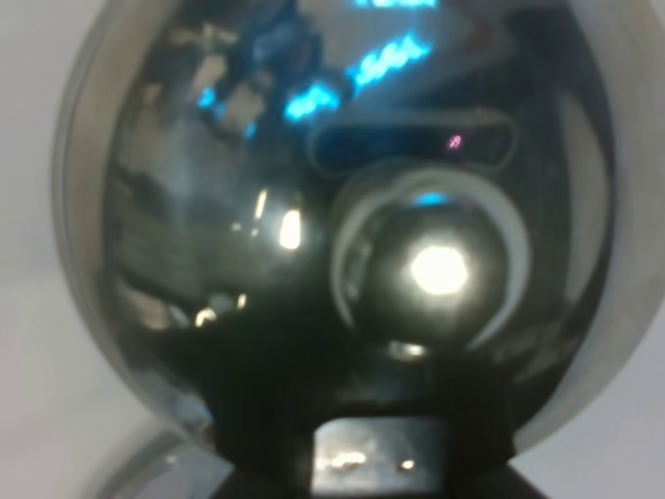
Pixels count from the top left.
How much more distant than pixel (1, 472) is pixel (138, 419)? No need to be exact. Around 4 centimetres deeper.
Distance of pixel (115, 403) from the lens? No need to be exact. The camera is 24 centimetres from pixel (115, 403).
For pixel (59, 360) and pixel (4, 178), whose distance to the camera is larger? The farther one is pixel (59, 360).
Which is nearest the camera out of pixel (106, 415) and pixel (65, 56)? That's pixel (65, 56).
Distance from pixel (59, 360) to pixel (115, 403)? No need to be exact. It's about 4 centimetres.
